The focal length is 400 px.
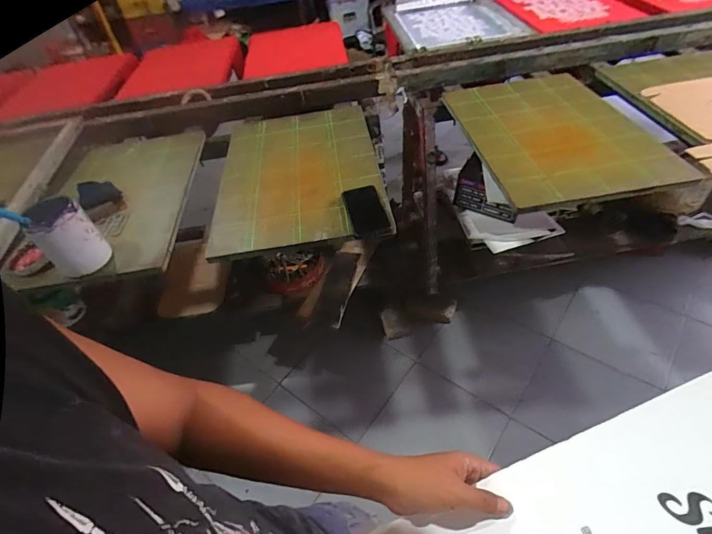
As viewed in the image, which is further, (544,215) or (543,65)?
(544,215)

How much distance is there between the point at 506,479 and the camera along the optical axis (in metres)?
0.396

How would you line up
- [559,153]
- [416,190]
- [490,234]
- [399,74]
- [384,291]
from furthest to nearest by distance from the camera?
1. [416,190]
2. [384,291]
3. [490,234]
4. [399,74]
5. [559,153]

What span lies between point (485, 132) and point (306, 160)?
46.8 cm

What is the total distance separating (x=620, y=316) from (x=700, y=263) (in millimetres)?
575

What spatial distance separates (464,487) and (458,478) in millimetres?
11

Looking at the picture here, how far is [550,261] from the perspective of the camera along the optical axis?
156.3 centimetres

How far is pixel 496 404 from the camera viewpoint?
1457 millimetres

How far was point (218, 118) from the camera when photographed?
4.163ft

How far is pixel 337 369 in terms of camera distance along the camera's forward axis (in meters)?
1.619

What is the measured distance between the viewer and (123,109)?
3.886 ft

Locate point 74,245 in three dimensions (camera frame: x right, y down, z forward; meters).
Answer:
(-0.533, -0.041, 0.755)

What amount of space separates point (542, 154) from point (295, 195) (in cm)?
60.2

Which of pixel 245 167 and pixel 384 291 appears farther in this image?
pixel 384 291

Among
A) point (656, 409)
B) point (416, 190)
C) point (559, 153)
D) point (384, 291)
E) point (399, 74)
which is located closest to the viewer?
point (656, 409)

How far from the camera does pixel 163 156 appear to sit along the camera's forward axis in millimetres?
1112

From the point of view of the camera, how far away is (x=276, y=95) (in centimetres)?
128.6

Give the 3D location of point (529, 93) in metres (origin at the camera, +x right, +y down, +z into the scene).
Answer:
(0.496, -0.498, 1.142)

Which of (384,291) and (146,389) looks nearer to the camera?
(146,389)

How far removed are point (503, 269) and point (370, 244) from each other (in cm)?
55.0

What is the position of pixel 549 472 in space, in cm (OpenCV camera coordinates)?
(18.4, 19.5, 37.9)

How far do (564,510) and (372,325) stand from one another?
1.298 metres

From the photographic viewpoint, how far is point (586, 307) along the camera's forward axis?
1.652m
